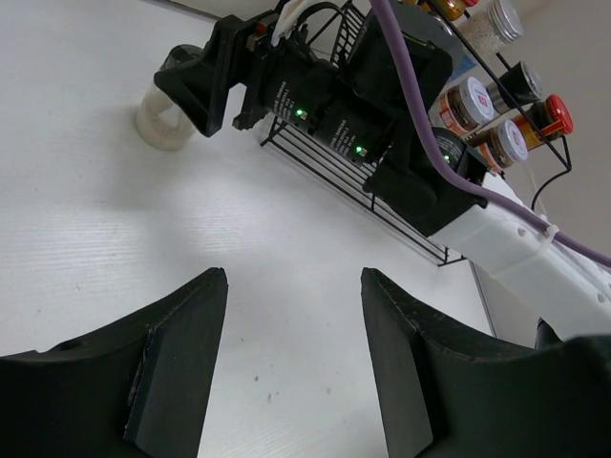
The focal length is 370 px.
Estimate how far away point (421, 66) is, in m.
0.243
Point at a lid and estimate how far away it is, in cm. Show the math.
Position in the image: (474, 94)
Endpoints: (466, 79), (487, 121)
Span in pixels = sqrt((487 - 466)^2 + (121 - 79)^2) = 47 px
Physical span: about 5.7 cm
Depth = focal length * physical span / span in pixels = 370 * 5.7 / 47 = 44.9 cm
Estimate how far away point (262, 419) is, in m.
0.412
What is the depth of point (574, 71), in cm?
72.3
